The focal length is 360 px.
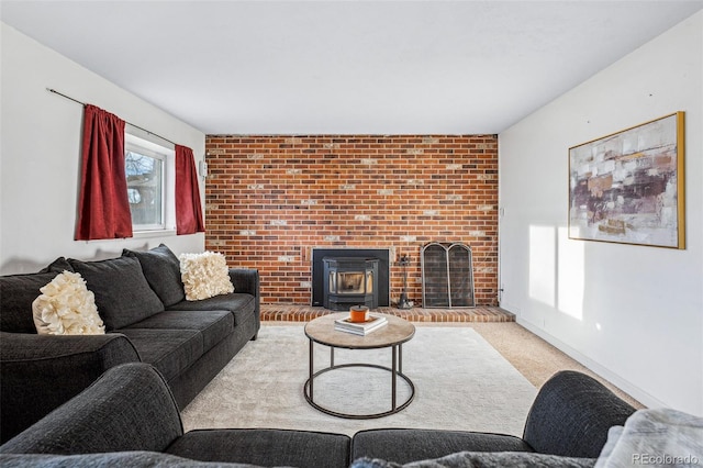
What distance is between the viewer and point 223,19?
2.05 metres

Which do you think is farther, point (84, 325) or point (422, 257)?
point (422, 257)

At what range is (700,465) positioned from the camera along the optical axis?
48 centimetres

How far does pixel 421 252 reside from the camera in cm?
475

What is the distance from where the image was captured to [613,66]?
104 inches

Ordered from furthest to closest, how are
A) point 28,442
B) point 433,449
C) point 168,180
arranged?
point 168,180
point 433,449
point 28,442

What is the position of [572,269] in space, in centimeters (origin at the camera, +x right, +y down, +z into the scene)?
(193, 31, 313)

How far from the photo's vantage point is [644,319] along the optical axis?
2.34 m

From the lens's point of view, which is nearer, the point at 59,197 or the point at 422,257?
the point at 59,197

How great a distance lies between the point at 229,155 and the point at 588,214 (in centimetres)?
415

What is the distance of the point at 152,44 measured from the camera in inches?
92.4

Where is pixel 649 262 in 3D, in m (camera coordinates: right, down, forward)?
(1.92, 0.18, 2.31)

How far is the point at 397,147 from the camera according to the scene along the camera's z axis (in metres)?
4.75

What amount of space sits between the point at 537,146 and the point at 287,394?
338cm

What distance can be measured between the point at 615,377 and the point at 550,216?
1510mm

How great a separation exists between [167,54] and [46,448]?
2.54 metres

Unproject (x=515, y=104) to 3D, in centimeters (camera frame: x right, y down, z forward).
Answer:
(162, -127, 354)

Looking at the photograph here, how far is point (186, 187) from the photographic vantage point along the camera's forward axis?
418 cm

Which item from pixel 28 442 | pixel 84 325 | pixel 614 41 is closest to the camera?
pixel 28 442

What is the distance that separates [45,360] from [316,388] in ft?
5.12

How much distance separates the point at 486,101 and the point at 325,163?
7.04ft

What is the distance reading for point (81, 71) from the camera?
2.69 metres

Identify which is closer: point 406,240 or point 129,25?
point 129,25
